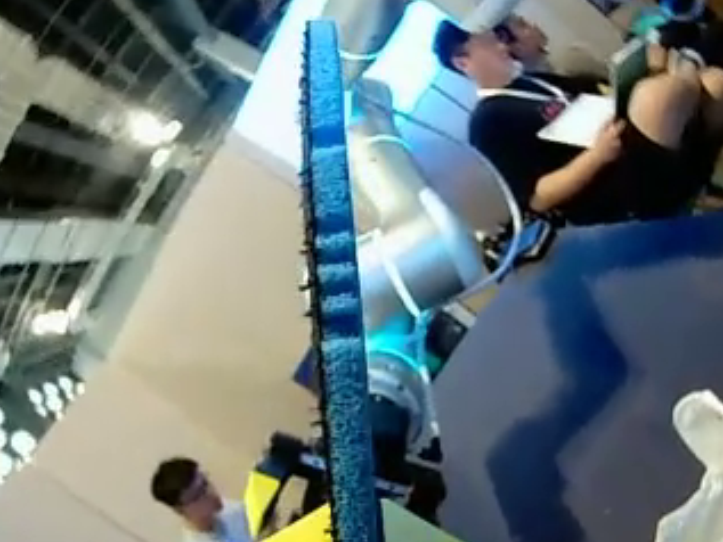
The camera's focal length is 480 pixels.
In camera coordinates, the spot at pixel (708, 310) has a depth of 44.5 centimetres.
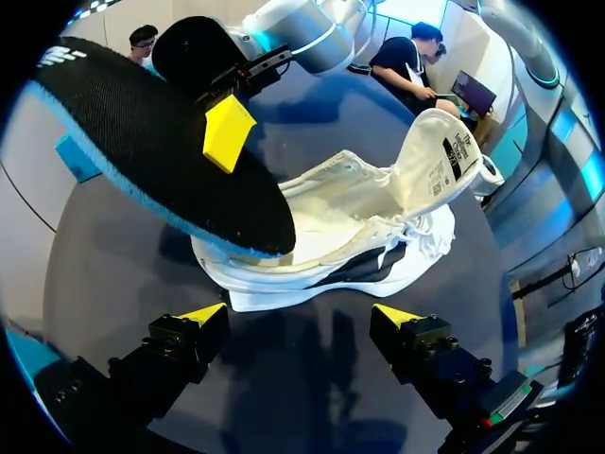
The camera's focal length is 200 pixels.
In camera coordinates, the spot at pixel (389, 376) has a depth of 15.8 centimetres.
